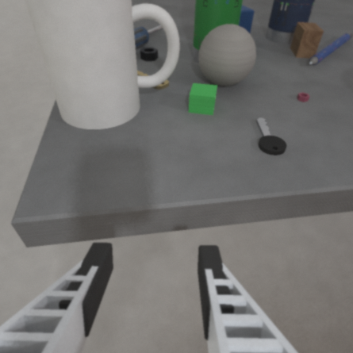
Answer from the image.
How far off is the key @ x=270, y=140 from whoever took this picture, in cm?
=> 21.3 cm
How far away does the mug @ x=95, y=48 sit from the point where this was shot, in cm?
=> 18.3 cm
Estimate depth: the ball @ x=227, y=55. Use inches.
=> 9.7 in
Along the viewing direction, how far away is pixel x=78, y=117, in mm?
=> 219 mm
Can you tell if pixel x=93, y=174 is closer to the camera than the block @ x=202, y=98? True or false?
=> true
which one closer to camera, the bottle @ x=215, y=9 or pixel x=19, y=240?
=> the bottle @ x=215, y=9
